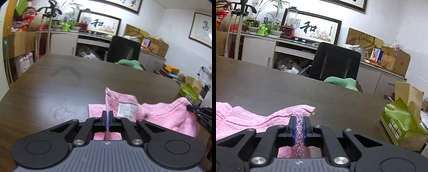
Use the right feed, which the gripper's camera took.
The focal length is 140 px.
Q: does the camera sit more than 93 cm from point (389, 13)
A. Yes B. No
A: A.
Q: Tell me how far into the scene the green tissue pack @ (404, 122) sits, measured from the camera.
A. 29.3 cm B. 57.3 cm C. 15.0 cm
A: A.
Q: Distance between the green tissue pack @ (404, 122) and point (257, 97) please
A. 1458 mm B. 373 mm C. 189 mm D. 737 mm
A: B.
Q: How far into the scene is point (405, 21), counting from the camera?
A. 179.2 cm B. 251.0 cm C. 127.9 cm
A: A.
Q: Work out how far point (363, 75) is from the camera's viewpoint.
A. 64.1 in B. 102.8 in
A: A.
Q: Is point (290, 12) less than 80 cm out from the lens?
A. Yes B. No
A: B.
